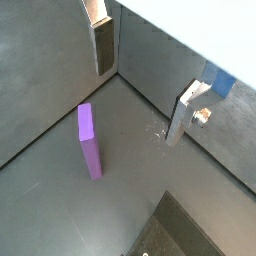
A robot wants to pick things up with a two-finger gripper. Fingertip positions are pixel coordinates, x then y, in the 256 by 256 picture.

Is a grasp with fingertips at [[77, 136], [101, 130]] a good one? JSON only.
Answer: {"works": true}

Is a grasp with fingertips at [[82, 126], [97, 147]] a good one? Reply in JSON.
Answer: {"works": false, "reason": "too_narrow"}

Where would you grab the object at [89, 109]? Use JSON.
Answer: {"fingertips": [[76, 139], [102, 133]]}

